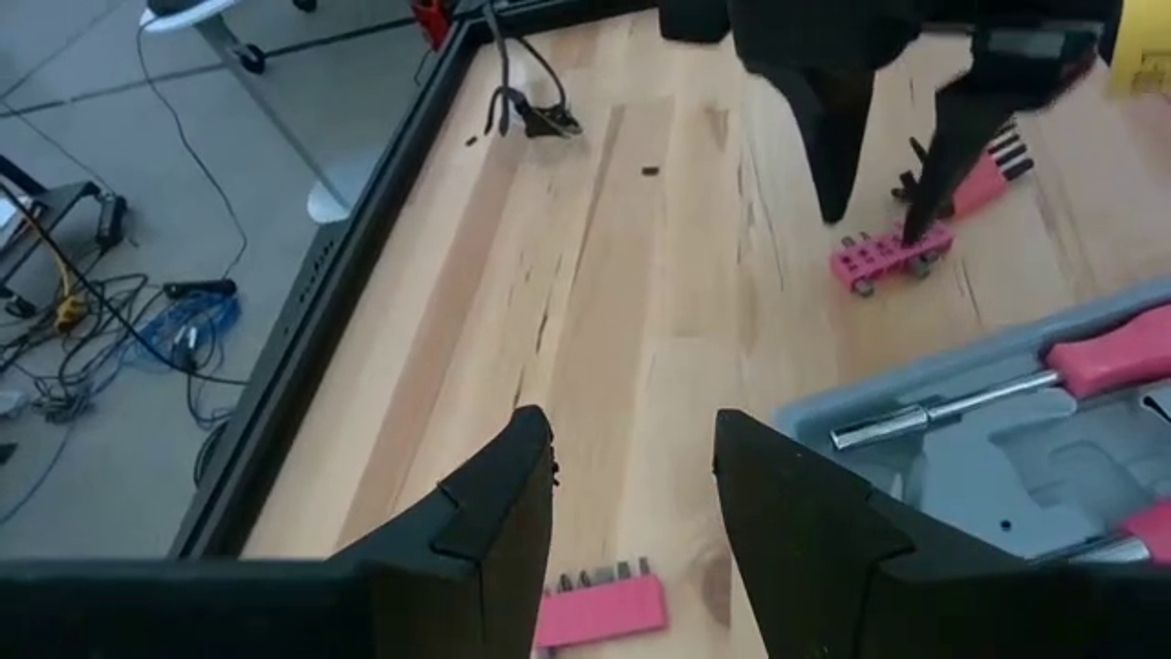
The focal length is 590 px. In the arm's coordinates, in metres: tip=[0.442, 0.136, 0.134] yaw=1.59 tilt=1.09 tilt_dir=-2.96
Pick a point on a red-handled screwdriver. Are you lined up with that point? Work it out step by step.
Red-handled screwdriver: at (1117, 359)
Where the gripper would land if lowered straight down: (729, 628)
Error right in the image: about 0.143 m
Error up in the image: about 0.065 m
Image right, in the arm's axes = (cos(yaw), sin(yaw)) = (cos(1.59), sin(1.59)) = (-0.019, 1.000)
Image up, in the arm's axes = (-sin(yaw), cos(yaw)) = (-1.000, -0.019)
Move = error right * image right + error up * image up = 0.143 * (-0.019, 1.000) + 0.065 * (-1.000, -0.019) = (-0.068, 0.142) m
Goal = tip + move = (0.442, 0.136) + (-0.068, 0.142) = (0.374, 0.278) m
Distance to move = sqrt((-0.068)^2 + 0.142^2) = 0.157 m
Lined up (within 0.02 m)? 0.157 >= 0.02, so no
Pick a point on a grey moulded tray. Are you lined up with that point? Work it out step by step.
Grey moulded tray: at (1043, 467)
Where the gripper would land if lowered straight down: (729, 628)
Error right in the image: about 0.112 m
Error up in the image: about 0.037 m
Image right, in the arm's axes = (cos(yaw), sin(yaw)) = (cos(1.59), sin(1.59)) = (-0.019, 1.000)
Image up, in the arm's axes = (-sin(yaw), cos(yaw)) = (-1.000, -0.019)
Move = error right * image right + error up * image up = 0.112 * (-0.019, 1.000) + 0.037 * (-1.000, -0.019) = (-0.039, 0.111) m
Goal = tip + move = (0.442, 0.136) + (-0.039, 0.111) = (0.403, 0.247) m
Distance to move = sqrt((-0.039)^2 + 0.111^2) = 0.118 m
Lined up (within 0.02 m)? 0.118 >= 0.02, so no
